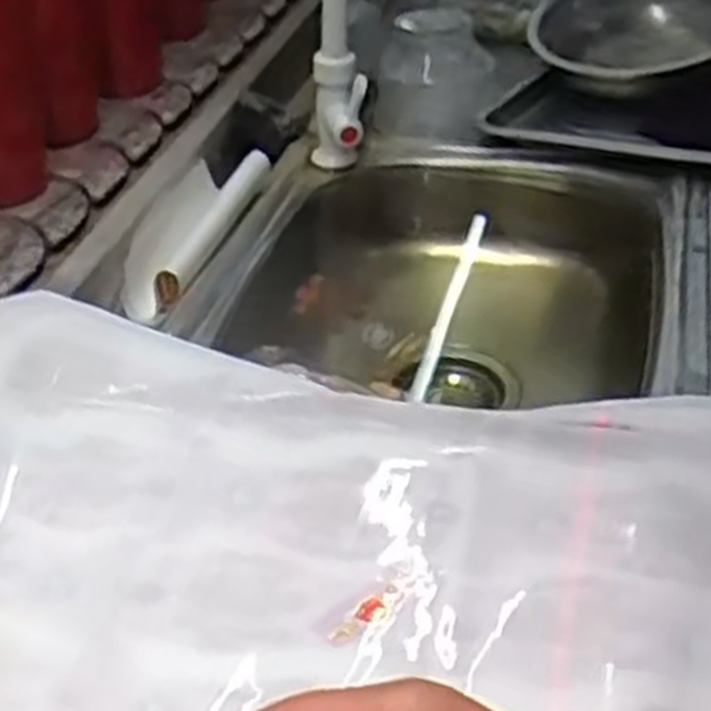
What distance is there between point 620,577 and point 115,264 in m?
0.462

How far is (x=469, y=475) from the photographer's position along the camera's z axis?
566 mm

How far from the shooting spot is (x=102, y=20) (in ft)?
3.247

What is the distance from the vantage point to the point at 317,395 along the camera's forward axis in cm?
65.4

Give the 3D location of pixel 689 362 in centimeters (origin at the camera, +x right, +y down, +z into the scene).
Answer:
(20.7, 0.7, 68.2)

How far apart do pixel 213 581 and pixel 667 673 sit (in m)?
0.221

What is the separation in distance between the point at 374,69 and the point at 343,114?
11.0 cm

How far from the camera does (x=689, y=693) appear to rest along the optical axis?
441 mm

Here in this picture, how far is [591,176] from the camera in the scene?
939 millimetres

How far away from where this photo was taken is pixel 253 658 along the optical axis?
48.2 centimetres

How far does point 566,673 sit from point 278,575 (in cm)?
15.2

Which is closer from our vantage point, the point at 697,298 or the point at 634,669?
the point at 634,669

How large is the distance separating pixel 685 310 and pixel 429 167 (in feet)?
1.035

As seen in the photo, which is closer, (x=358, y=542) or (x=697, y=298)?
(x=358, y=542)

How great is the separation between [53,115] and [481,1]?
503 millimetres

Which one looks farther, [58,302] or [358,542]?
[58,302]

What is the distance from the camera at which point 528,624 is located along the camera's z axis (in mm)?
490

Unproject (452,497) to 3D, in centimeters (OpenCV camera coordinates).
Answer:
(5.0, 7.5, 55.3)

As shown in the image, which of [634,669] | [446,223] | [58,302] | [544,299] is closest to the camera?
[634,669]

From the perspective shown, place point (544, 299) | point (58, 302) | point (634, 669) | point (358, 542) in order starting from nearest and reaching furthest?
point (634, 669) → point (358, 542) → point (58, 302) → point (544, 299)

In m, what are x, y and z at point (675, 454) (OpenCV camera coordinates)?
(0.170, 0.055, 0.575)

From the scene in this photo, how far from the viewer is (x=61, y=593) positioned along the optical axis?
1.732 ft

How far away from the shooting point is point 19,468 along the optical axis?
58.0 cm
